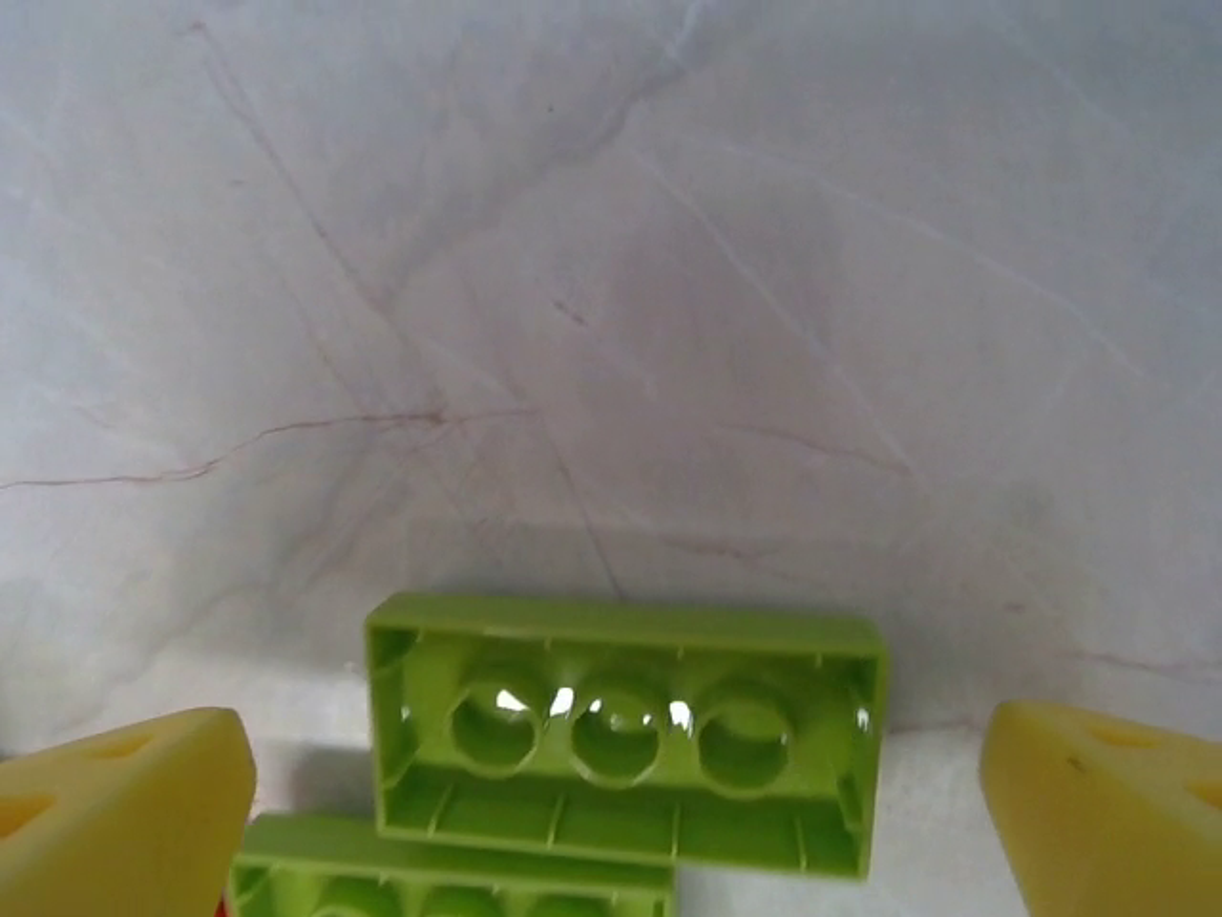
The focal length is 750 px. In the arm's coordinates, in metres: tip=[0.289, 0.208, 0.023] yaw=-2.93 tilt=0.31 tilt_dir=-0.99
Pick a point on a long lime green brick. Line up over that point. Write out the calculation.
Long lime green brick: at (646, 734)
Where the gripper would land: (617, 724)
Error right in the picture ≈ 0.004 m
Error up in the picture ≈ -0.002 m
Picture right, in the arm's axes = (cos(yaw), sin(yaw)) = (cos(-2.93), sin(-2.93)) = (-0.978, -0.210)
Picture up, in the arm's axes = (-sin(yaw), cos(yaw)) = (0.210, -0.978)
Move = error right × picture right + error up × picture up = 0.004 × (-0.978, -0.210) + (-0.002) × (0.210, -0.978) = (-0.004, 0.001) m
Goal = tip + move = (0.289, 0.208) + (-0.004, 0.001) = (0.285, 0.209) m
Length of the move = √((-0.004)² + 0.001²) = 0.004 m
Lined up to begin with (within 0.02 m)? 0.004 < 0.02, so yes
